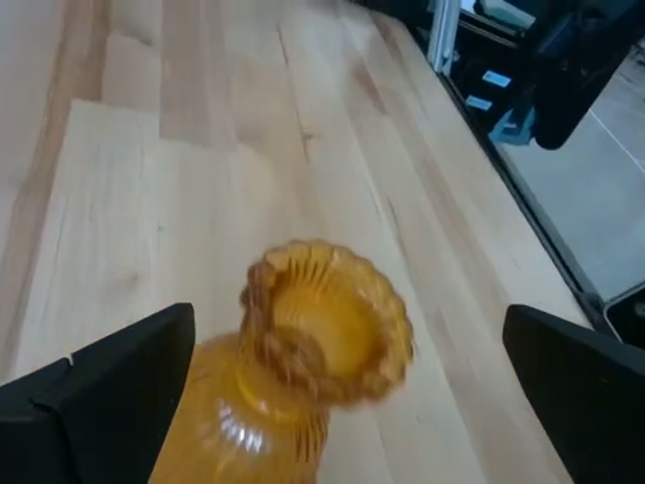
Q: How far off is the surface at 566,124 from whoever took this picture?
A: I'd say 133.1 cm.
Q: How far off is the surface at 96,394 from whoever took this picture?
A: I'd say 6.6 cm.
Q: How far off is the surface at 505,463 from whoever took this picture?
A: I'd say 19.7 cm.
